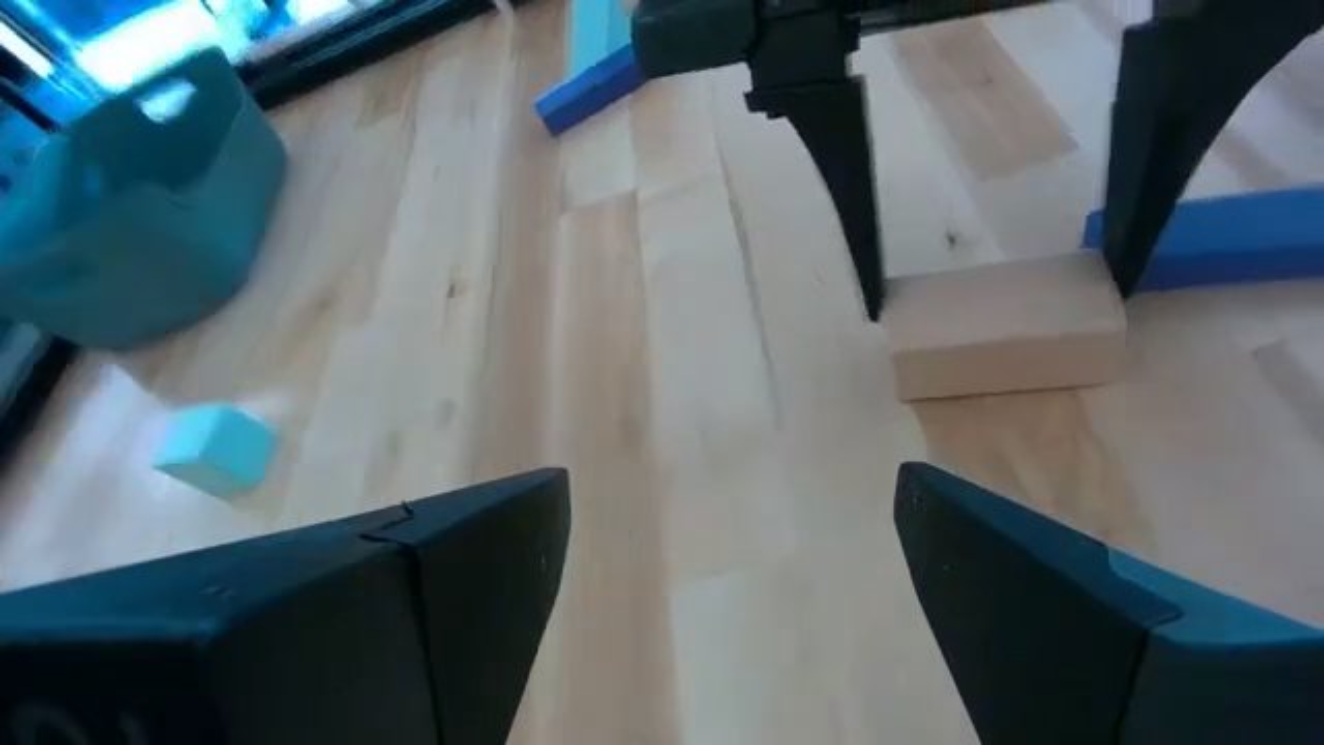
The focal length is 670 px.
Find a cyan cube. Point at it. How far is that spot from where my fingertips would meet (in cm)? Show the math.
Where the fingertips would meet: pixel (731, 497), depth ≈ 11.0 cm
Cyan cube: pixel (218, 445), depth ≈ 29.2 cm
Ahead = object depth - fingertip depth = 29.2 - 11.0 = 18.2 cm
Right of the fingertips ≈ -20.8 cm
Down from the fingertips ≈ 1.0 cm
Total distance = sqrt(ahead^2 + right^2 + down^2) = sqrt(18.2^2 + (-20.8)^2 + 1.0^2) = 27.7 cm
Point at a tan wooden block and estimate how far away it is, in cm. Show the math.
Position in the image: (1000, 328)
Edges: (997, 266), (1013, 389)
Apparent size = sqrt((1013 - 997)^2 + (389 - 266)^2) = 124 px
Actual size ≈ 3.8 cm
Depth = focal length * actual size / apparent size = 670 * 3.8 / 124 = 20.5 cm
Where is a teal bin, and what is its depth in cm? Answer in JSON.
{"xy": [135, 210], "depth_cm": 35.0}
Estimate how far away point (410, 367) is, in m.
0.32
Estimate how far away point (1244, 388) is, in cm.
18.6
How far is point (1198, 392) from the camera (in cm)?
19.0
